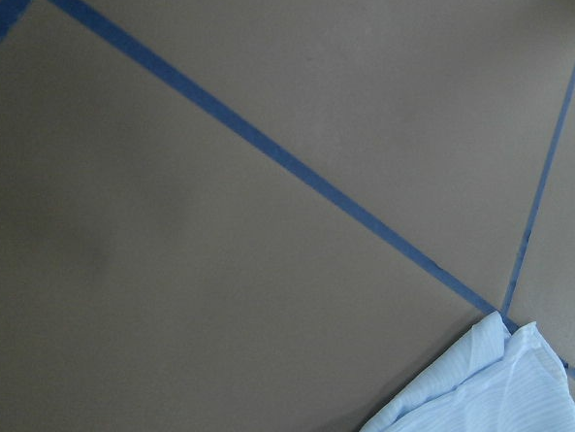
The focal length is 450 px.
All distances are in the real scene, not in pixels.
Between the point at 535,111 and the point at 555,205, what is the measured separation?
9.3cm

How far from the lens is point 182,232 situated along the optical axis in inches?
9.37

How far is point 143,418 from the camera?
0.740ft

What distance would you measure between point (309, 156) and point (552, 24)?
32.3 cm

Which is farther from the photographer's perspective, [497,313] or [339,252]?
[497,313]

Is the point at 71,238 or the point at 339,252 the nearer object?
the point at 71,238

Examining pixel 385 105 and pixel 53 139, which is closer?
pixel 53 139

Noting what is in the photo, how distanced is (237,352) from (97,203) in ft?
0.359

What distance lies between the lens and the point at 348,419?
293mm

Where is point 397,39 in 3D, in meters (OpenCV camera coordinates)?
(0.078, -0.126, 0.324)

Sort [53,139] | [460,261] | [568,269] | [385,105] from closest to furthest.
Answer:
[53,139], [385,105], [460,261], [568,269]

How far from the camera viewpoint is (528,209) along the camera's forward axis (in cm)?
40.6

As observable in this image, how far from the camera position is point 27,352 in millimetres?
200

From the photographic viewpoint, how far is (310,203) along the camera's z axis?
0.281m

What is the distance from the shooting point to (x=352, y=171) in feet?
0.980

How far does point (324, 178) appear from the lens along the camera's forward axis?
28.7 cm

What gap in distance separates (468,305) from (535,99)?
0.679 ft

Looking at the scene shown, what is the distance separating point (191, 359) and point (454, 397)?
0.217 meters

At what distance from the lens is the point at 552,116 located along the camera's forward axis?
43.1cm

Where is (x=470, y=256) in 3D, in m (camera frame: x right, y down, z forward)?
(0.147, 0.033, 0.358)

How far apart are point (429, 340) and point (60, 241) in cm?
25.7

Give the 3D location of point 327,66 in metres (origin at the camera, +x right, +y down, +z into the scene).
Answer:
(0.025, -0.096, 0.290)

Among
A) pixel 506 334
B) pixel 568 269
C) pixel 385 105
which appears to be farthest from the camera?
pixel 568 269
